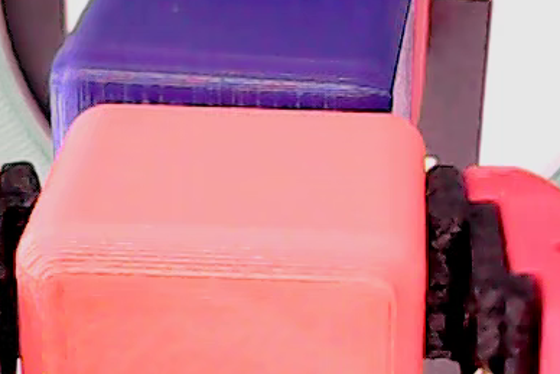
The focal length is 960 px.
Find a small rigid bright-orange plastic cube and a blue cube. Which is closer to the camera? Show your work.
Small rigid bright-orange plastic cube: at (222, 269), depth ≈ 10.0 cm
Blue cube: at (188, 23), depth ≈ 13.8 cm
Comparison: 10.0 < 13.8
Answer: small rigid bright-orange plastic cube
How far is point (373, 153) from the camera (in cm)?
11.7
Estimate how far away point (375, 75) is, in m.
0.132
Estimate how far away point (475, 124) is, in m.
0.203
